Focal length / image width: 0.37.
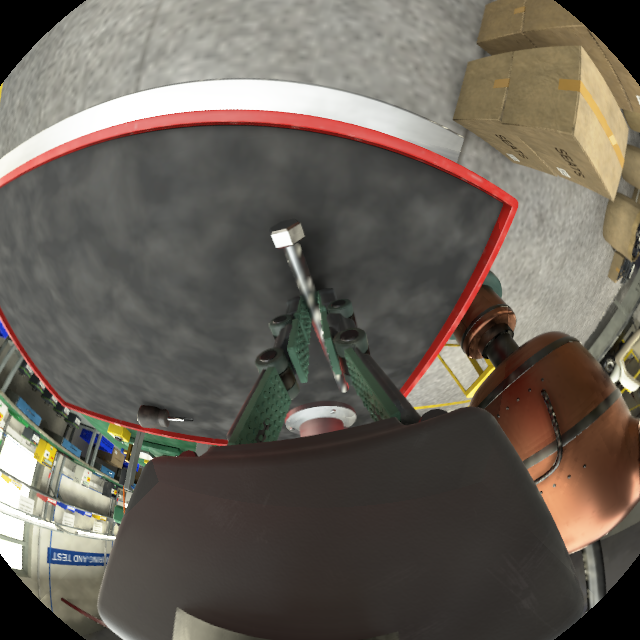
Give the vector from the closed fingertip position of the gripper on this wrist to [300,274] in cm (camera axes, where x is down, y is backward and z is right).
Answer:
(-2.9, 1.2, -0.9)

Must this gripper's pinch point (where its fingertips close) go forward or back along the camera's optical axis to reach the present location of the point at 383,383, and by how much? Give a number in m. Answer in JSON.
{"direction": "back", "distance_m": 0.091}

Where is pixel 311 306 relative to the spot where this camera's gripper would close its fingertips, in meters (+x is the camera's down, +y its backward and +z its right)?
(-0.008, -0.008, -0.002)

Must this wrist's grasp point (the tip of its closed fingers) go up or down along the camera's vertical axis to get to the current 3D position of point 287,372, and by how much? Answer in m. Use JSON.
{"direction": "down", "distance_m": 0.027}

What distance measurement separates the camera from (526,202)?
1.00 meters

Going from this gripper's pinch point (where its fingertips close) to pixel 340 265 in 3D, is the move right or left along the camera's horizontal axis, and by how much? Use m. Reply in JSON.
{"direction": "right", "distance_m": 0.019}

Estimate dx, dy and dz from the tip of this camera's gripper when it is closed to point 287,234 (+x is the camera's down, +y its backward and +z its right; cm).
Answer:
(-4.9, 3.7, -1.5)

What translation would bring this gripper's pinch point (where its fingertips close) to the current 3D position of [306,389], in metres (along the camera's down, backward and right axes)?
(0.085, -0.107, -0.012)

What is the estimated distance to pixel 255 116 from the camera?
3.74 inches

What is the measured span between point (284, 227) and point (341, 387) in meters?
0.19

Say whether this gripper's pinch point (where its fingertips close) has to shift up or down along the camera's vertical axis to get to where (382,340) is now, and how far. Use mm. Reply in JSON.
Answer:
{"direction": "down", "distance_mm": 22}

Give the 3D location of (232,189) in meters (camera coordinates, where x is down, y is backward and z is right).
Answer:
(-0.084, -0.130, -0.056)

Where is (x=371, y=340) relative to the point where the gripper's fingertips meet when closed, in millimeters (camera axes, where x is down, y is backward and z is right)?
(22, -62, 55)

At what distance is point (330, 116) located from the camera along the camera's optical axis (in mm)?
128

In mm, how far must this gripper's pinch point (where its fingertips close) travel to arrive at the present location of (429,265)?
106

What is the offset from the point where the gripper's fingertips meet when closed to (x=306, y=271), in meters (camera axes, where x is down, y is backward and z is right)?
(-0.031, 0.011, -0.005)

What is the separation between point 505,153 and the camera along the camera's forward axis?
780 mm

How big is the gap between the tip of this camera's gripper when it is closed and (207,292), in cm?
9.0
